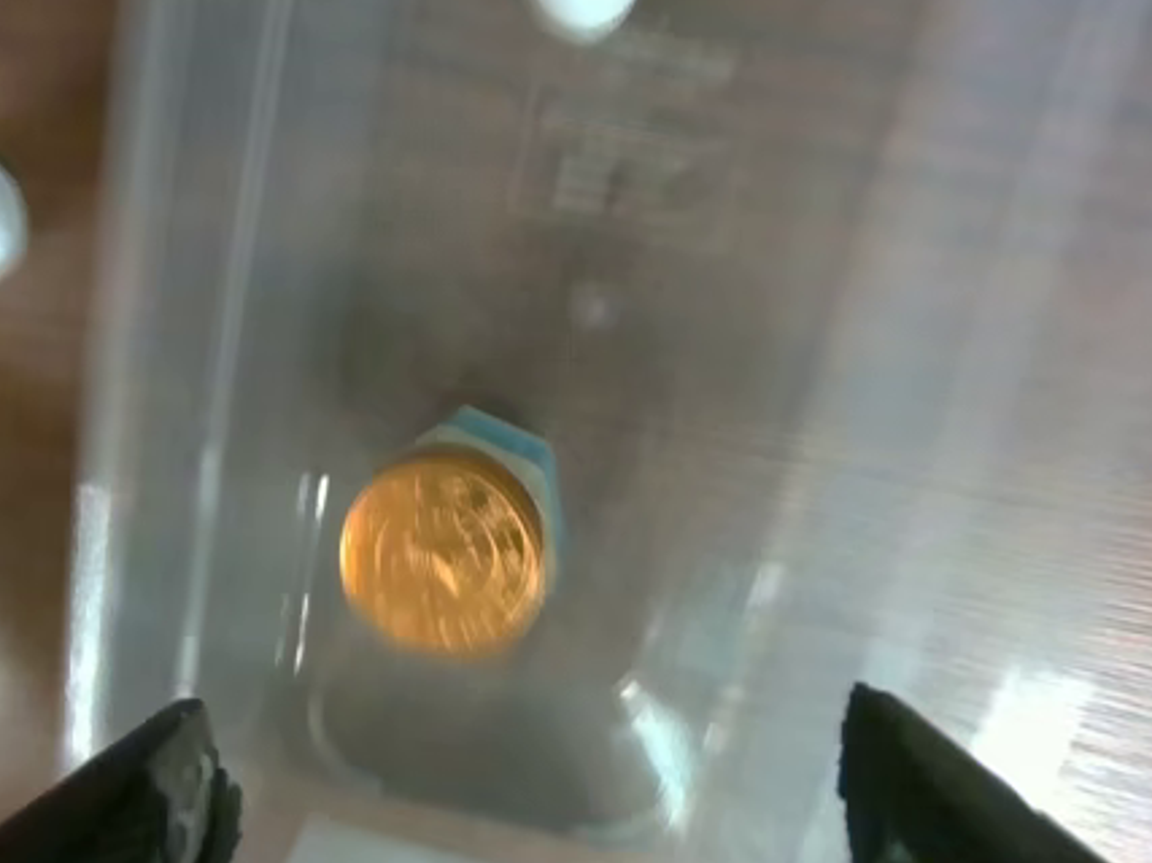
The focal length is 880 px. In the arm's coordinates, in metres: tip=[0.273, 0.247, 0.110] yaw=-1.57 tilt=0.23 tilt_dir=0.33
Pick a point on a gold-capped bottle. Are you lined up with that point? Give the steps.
Gold-capped bottle: pixel (441, 554)
Where the gripper would land: (523, 532)
Offset right in the image ≈ -0.016 m
Offset up in the image ≈ -0.004 m
Image right, in the arm's axes = (cos(yaw), sin(yaw)) = (cos(-1.57), sin(-1.57)) = (0.001, -1.000)
Image up, in the arm's axes = (-sin(yaw), cos(yaw)) = (1.000, 0.001)
Move = offset right × image right + offset up × image up = -0.016 × (0.001, -1.000) + (-0.004) × (1.000, 0.001) = (-0.004, 0.016) m
Goal = tip + move = (0.273, 0.247) + (-0.004, 0.016) = (0.269, 0.263) m
Length of the move = √((-0.004)² + 0.016²) = 0.016 m
Lined up (within 0.02 m)? 0.016 < 0.02, so yes
